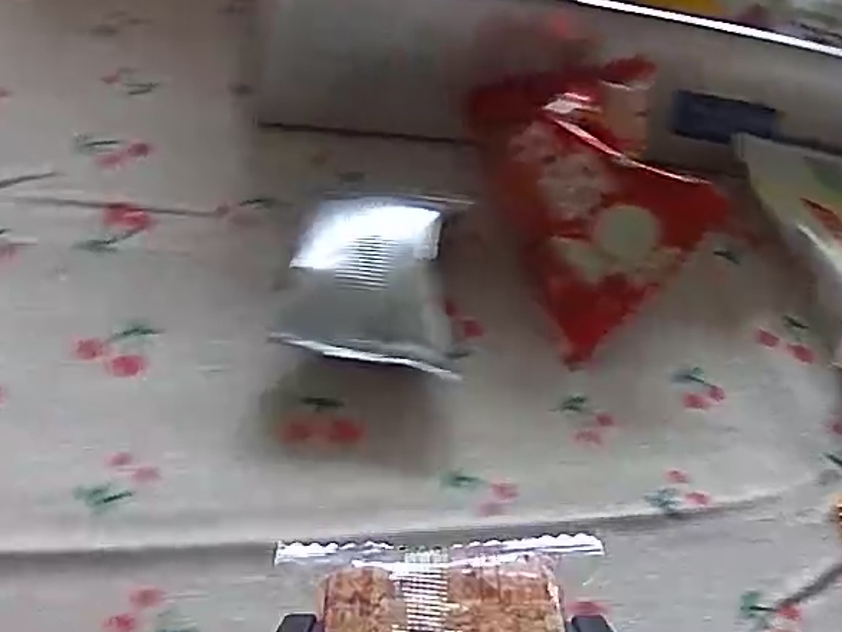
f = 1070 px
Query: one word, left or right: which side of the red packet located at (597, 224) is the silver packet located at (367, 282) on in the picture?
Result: left
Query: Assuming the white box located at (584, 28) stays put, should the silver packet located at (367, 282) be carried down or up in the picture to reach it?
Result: up
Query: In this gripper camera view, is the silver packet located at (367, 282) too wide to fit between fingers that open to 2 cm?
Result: Yes.
